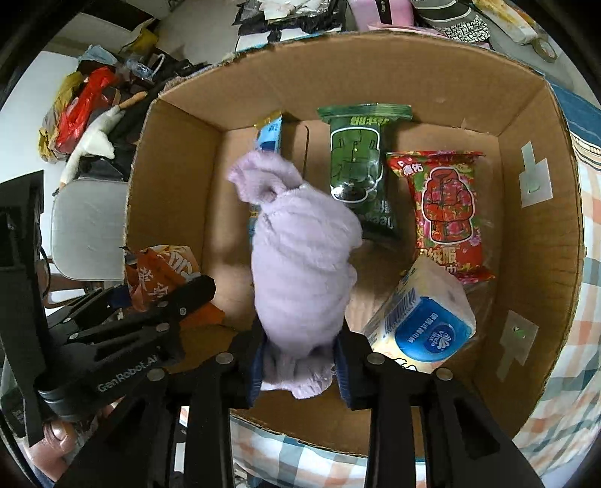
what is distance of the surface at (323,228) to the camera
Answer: Around 3.2 in.
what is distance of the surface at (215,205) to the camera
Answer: Around 9.8 in.
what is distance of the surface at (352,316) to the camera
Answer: Around 7.8 in.
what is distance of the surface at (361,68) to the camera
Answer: Around 4.6 in.
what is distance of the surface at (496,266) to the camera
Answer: Around 5.8 in.
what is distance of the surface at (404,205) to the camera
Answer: Around 6.9 in.
